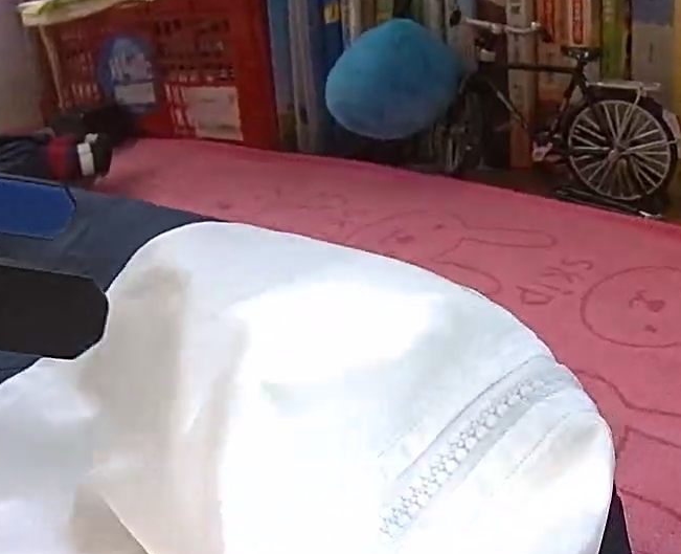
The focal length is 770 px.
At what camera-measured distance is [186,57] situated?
595mm

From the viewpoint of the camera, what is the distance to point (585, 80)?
0.423 meters

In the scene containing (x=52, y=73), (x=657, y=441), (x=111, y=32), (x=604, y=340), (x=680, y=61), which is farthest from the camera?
(x=52, y=73)

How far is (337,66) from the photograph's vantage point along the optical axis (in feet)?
1.547

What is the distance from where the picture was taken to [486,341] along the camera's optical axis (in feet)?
0.545

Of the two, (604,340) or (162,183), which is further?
(162,183)

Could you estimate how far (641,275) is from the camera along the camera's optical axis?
352 mm

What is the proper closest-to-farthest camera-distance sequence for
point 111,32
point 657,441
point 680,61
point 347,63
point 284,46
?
point 657,441
point 680,61
point 347,63
point 284,46
point 111,32

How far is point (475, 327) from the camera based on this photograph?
169 mm

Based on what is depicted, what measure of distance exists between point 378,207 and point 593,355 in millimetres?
189

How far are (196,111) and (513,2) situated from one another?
10.66 inches

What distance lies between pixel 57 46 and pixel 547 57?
486 millimetres

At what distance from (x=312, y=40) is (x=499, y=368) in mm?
404

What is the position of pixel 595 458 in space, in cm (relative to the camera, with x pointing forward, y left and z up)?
(14.4, -4.9, -3.4)

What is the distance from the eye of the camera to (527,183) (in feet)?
1.519

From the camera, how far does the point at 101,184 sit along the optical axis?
0.584 m

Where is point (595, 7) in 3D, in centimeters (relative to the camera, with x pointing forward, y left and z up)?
(41.7, -13.6, 16.0)

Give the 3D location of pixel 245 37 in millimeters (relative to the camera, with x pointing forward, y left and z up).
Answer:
(536, 70, 170)

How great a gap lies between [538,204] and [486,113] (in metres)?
0.073

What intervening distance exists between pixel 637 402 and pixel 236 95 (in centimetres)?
39.7

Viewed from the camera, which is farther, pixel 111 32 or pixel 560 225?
pixel 111 32

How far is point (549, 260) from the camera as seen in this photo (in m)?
0.376
